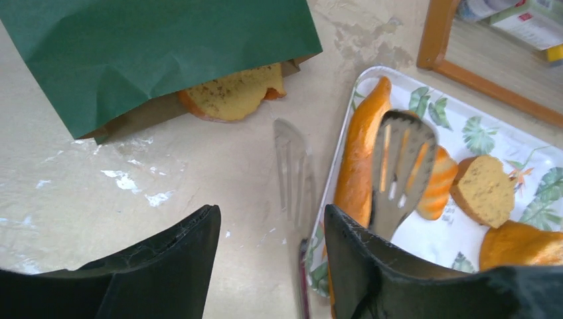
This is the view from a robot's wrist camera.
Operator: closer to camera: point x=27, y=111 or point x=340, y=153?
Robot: Point x=27, y=111
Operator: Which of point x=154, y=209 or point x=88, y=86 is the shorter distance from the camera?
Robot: Point x=88, y=86
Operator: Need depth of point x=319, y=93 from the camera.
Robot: 36.6 centimetres
